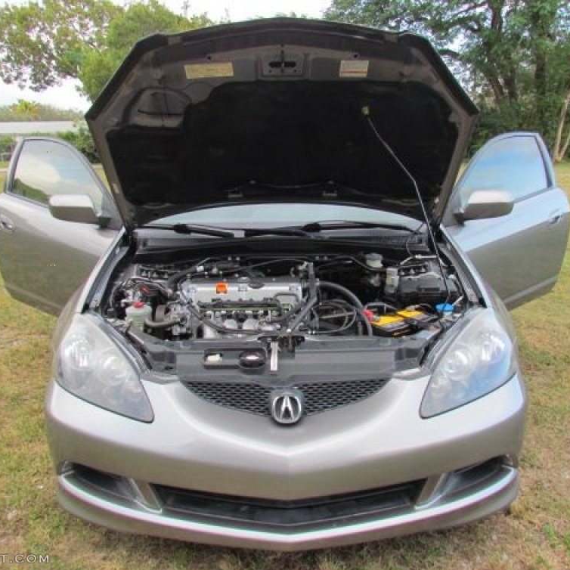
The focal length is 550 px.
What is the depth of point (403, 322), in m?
2.30
